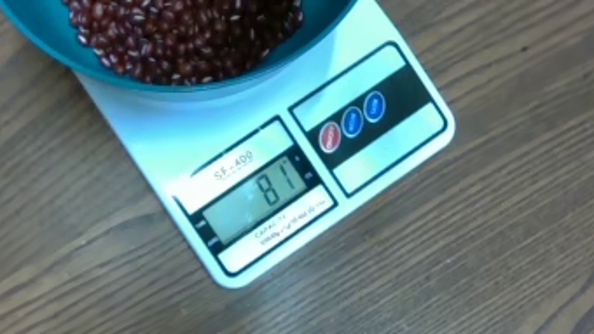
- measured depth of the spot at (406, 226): 31.5 cm
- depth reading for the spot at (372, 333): 30.1 cm
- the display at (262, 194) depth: 28.9 cm
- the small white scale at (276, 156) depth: 29.2 cm
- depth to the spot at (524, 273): 31.9 cm
